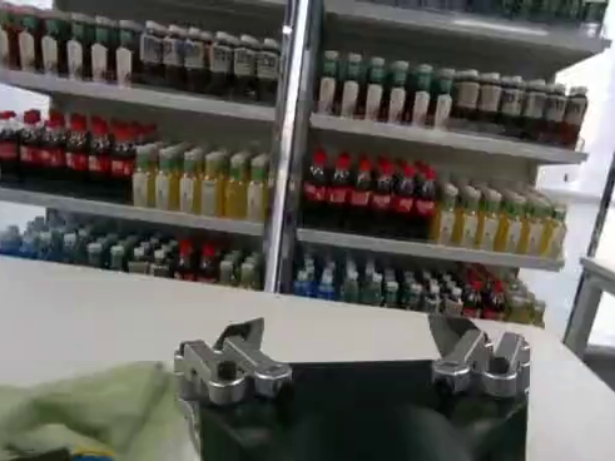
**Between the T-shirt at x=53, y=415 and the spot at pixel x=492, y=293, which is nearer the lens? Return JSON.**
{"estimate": "T-shirt at x=53, y=415"}

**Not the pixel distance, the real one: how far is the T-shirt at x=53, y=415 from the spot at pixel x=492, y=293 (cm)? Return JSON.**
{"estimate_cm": 132.5}

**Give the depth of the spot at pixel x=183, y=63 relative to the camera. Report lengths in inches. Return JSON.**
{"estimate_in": 52.1}

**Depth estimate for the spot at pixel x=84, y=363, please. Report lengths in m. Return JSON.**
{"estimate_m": 0.417}

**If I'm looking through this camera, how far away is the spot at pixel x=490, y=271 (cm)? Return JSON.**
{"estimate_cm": 150.4}

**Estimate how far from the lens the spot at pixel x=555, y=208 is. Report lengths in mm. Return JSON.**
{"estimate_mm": 1313}

